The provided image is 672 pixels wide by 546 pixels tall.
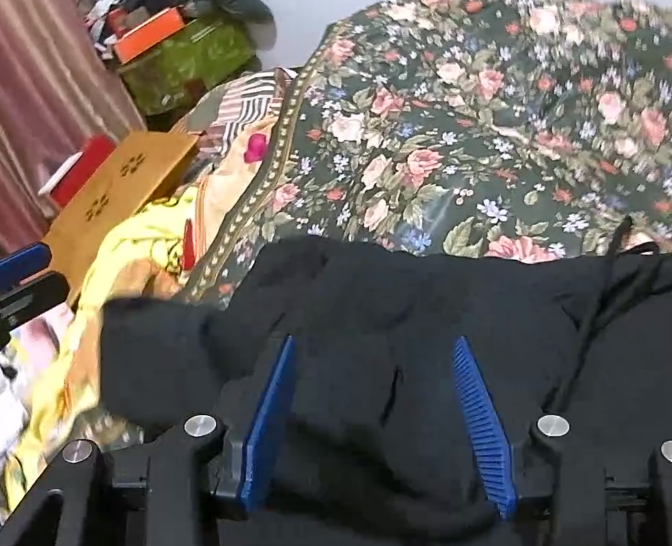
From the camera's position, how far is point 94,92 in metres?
1.511

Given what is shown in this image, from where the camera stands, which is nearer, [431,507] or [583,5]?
[431,507]

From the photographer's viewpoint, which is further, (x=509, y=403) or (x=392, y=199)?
(x=392, y=199)

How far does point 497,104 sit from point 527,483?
0.576 metres

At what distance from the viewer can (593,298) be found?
0.723ft

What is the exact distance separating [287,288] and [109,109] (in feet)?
5.538

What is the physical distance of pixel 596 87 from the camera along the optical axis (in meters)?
0.469

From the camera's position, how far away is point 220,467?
0.073 m

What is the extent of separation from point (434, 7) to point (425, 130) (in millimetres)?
330

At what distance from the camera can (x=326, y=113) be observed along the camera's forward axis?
1.982 ft

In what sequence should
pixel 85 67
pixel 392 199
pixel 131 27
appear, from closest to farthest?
pixel 392 199 < pixel 131 27 < pixel 85 67

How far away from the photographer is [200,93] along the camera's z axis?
122.3cm

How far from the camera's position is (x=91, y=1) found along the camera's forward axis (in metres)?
1.487

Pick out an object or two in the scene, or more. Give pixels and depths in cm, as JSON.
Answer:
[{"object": "wooden lap table", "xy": [123, 191], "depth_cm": 84.3}, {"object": "cluttered green box", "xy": [185, 54], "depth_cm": 138.5}, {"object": "garment", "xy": [488, 308], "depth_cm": 25.5}]

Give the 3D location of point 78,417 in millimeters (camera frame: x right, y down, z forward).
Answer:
(-348, 199, 472)

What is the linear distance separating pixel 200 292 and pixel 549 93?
1.824ft

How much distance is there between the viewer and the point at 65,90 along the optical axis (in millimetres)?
1428

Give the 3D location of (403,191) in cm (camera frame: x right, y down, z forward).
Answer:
(6.6, -8.0, 40.8)
